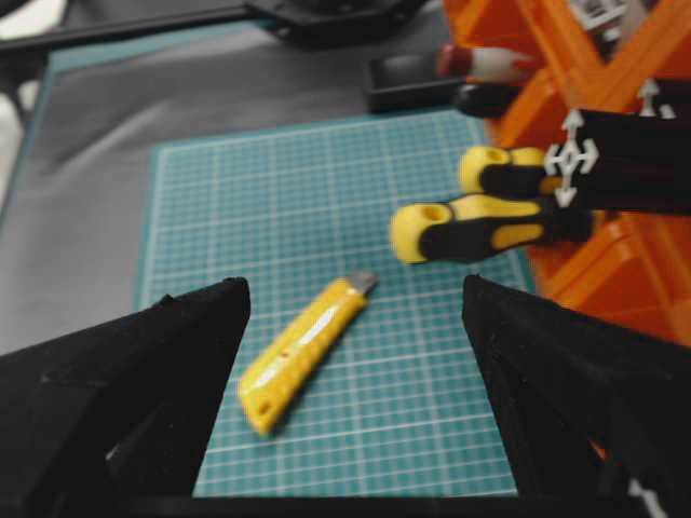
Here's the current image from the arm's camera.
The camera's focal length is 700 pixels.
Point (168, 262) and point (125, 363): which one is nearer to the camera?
Point (125, 363).
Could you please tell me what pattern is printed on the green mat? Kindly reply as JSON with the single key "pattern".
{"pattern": "grid"}
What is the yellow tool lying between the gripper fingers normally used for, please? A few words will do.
Cutting paper, cardboard or similar materials.
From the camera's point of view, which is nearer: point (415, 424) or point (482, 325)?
Point (482, 325).
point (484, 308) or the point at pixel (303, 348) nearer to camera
Point (484, 308).
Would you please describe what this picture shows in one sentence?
A yellow utility knife lies on a green cutting mat between two dark gripper fingers, with yellow-and-black tool handles and an orange holder on the right.
